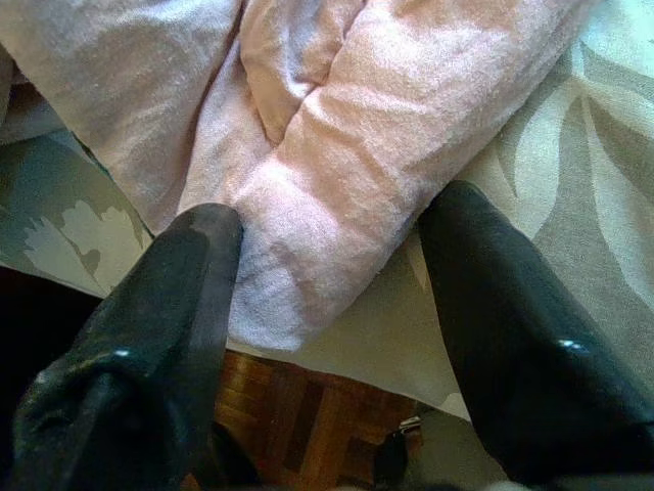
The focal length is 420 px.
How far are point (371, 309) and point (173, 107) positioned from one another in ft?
0.232

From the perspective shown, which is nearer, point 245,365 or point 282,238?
point 282,238

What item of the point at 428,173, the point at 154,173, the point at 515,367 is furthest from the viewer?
the point at 154,173

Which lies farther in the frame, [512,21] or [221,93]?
[221,93]

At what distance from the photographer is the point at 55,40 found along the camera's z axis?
0.245 ft

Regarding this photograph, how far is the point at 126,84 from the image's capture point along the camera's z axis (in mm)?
88

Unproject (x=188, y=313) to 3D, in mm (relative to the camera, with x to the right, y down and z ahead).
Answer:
(-20, 10, 60)

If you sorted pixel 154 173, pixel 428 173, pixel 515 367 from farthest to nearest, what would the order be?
pixel 154 173, pixel 428 173, pixel 515 367

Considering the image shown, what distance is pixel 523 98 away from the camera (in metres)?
0.086

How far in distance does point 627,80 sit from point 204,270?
3.73 inches

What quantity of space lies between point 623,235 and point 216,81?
0.325 ft

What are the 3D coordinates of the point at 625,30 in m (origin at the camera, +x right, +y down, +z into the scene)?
(0.064, -0.045, 0.086)

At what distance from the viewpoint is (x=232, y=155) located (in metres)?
0.102

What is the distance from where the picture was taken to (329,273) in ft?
0.303

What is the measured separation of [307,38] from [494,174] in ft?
0.172

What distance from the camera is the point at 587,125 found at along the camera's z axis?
90mm

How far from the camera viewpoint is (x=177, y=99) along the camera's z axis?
0.095 m

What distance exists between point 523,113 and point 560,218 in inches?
0.98

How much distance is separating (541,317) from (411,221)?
3.9 centimetres

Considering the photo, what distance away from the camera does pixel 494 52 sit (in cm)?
7.5

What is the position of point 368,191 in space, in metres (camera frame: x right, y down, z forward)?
(0.009, -0.011, 0.086)

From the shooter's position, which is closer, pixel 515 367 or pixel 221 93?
pixel 515 367

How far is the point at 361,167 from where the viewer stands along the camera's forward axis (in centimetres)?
8.6
